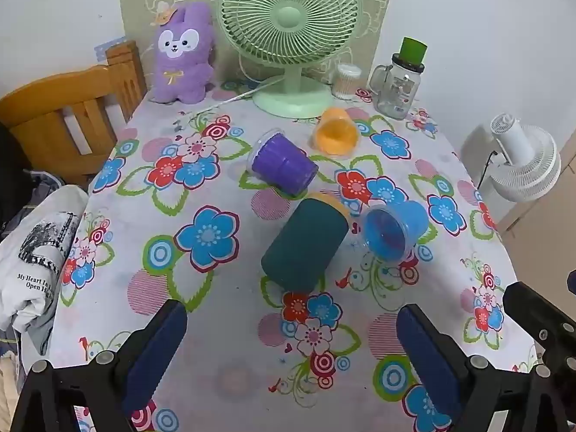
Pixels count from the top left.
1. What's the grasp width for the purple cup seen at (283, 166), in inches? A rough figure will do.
approximately 4 in
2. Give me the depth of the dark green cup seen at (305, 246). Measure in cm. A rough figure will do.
approximately 28 cm
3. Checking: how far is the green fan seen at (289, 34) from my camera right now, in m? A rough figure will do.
approximately 0.32 m
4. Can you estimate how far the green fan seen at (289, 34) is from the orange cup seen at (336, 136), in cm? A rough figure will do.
approximately 19 cm
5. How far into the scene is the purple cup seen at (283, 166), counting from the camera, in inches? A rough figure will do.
approximately 14 in
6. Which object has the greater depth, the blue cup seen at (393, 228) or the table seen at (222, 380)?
the blue cup
